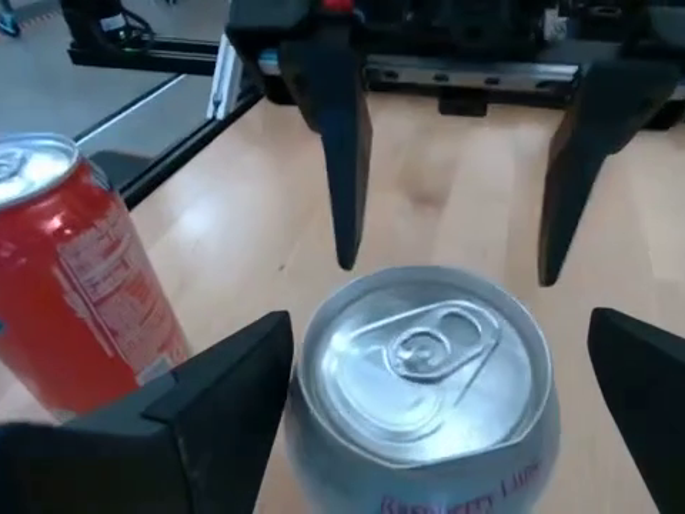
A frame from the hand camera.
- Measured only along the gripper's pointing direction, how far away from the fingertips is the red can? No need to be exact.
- Roughly 5cm.
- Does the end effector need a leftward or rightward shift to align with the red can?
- Left.
